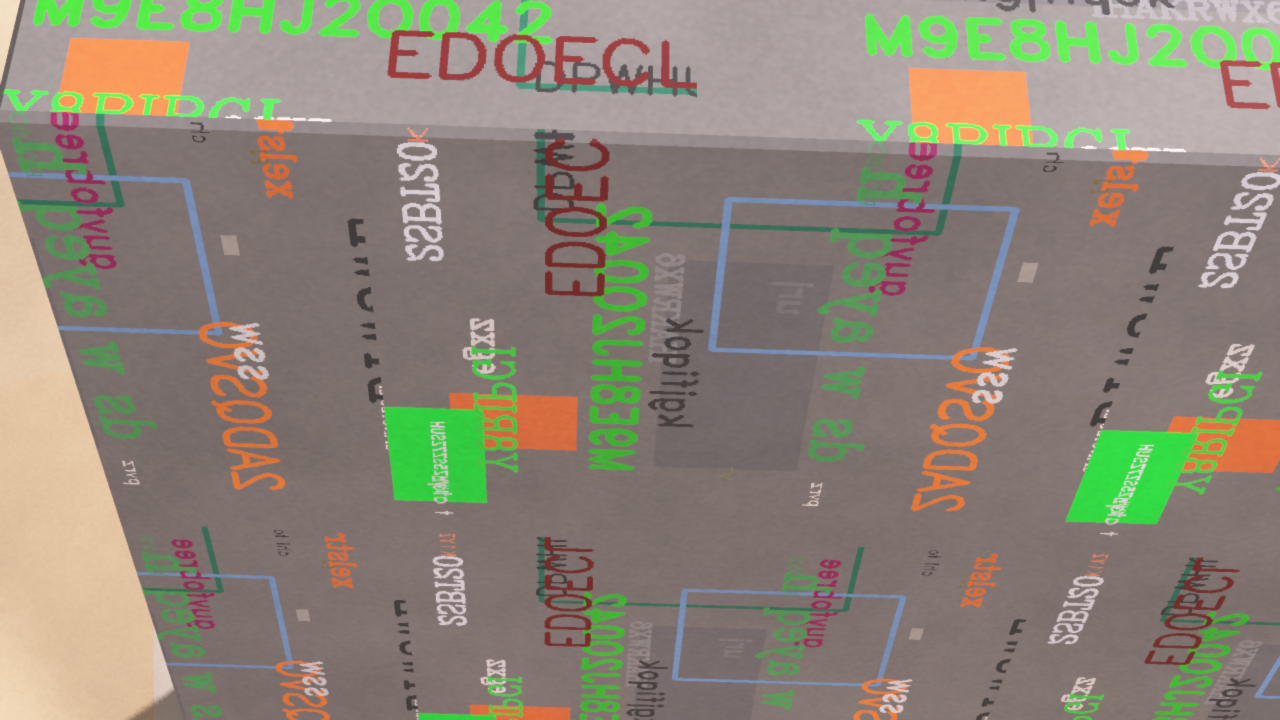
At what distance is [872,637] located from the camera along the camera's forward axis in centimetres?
28.1

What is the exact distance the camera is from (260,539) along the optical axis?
0.859ft

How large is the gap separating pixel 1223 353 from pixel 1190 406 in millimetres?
10

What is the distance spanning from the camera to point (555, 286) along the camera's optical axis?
0.716 feet

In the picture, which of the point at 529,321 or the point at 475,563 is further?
the point at 475,563

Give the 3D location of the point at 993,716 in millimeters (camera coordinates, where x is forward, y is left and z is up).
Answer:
(300, -48, -49)

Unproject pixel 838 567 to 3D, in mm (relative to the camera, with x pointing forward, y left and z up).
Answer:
(265, -24, -25)

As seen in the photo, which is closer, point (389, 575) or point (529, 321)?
point (529, 321)

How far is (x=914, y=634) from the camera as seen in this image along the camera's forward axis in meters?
0.280

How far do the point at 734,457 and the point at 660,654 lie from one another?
0.164ft

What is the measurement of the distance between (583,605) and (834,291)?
0.073 metres

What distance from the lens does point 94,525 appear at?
0.423 metres

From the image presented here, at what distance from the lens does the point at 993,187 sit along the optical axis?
204mm

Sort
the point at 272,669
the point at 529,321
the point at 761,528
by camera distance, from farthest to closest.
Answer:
the point at 272,669 → the point at 761,528 → the point at 529,321

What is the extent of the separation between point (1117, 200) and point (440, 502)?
8.9cm

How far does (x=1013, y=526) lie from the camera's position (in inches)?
10.10

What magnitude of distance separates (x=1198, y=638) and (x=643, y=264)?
4.16 inches

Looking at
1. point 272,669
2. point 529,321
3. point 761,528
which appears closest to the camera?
point 529,321

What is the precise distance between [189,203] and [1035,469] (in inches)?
3.88

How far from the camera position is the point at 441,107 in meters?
0.200

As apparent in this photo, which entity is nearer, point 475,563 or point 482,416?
point 482,416

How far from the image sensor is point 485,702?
29.8cm

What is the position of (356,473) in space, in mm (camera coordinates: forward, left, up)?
(249, 32, -13)
